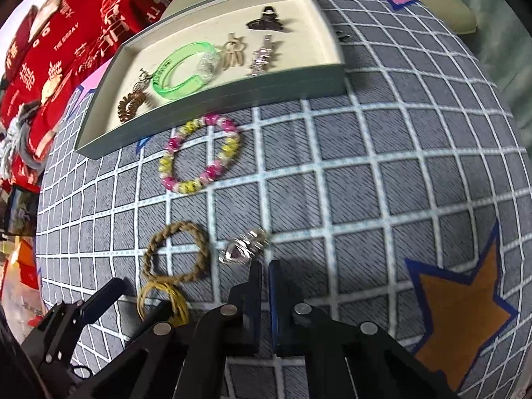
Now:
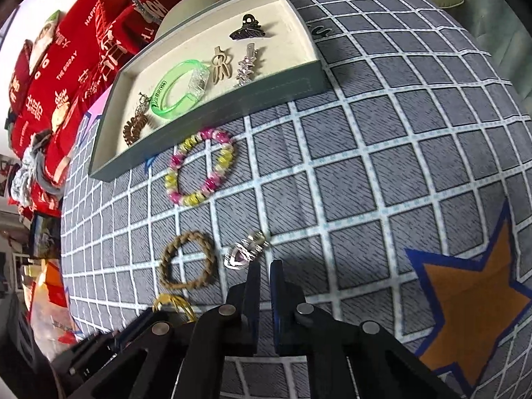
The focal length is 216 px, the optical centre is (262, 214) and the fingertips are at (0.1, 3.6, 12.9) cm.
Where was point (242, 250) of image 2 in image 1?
[239, 246]
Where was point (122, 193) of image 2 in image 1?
[108, 173]
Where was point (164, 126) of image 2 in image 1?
[164, 106]
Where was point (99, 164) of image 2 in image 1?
[87, 140]
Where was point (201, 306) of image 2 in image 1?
[190, 302]
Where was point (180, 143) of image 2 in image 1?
[180, 126]
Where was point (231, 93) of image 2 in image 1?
[241, 82]
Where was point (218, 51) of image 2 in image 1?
[232, 37]
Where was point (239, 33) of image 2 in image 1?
[257, 23]
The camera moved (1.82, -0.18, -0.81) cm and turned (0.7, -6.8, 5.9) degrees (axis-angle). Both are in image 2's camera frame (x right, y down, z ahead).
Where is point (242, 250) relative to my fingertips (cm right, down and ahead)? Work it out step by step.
Match in image 1: (239, 246)
Lens distortion: small
Corrected for the turn = (239, 246) rotated by (-0.7, 6.8, -5.9) degrees = (268, 249)
Parallax in x = 268 - 242 = 26 px
Pixels from centre = 268 - 262 = 6 px
Depth = (focal length × move right - pixels from centre × move ahead) / parallax = (216 × 1.82 - 6 × (-0.81)) / 26 = (393.12 - (-4.86)) / 26 = 397.98 / 26 = 15.3 cm
Right of the camera = (x - centre x) × depth / focal length = (242 - 262) × 15.3 / 216 = -1.4 cm
Down from the camera = (y - centre y) × depth / focal length = (250 - 214) × 15.3 / 216 = 2.6 cm
From the fingertips = (right, down, depth) - fingertips = (-1.4, 2.6, 15.3) - (0.1, 3.6, 12.9) = (-1.5, -1.0, 2.4) cm
Would the fingertips close on that exact spot? no
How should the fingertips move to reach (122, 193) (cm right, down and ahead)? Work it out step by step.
Match in image 1: (108, 173)
Lens distortion: too large to triangulate
Estimated depth ≈ 22.1 cm
Right of the camera ≈ -17.0 cm
Down from the camera ≈ -2.5 cm
From the fingertips = (right, down, depth) - fingertips = (-17.0, -2.5, 22.1) - (0.1, 3.6, 12.9) = (-17.1, -6.1, 9.2) cm
Would the fingertips close on that exact spot? no
